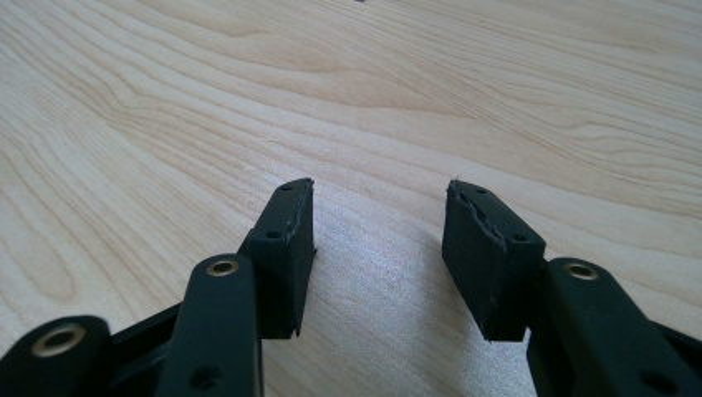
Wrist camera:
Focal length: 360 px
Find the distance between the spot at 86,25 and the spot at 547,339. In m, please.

0.229 m.

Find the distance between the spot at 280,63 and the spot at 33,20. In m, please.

0.130 m.

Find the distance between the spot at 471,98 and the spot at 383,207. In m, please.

0.067 m.

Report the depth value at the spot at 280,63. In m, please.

0.162 m.

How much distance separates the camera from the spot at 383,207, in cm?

11.8 cm.

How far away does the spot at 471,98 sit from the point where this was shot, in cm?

15.0 cm.

